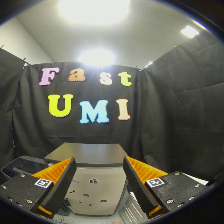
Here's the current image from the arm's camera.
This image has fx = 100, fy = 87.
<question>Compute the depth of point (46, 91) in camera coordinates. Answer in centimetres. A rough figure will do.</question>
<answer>108 cm</answer>
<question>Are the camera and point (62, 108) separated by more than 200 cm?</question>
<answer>nope</answer>
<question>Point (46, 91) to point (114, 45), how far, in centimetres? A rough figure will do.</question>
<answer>214 cm</answer>
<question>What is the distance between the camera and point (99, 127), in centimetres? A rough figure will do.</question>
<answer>116 cm</answer>
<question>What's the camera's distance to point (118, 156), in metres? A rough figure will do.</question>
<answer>0.43 m</answer>
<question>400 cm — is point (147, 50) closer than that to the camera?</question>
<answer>yep</answer>
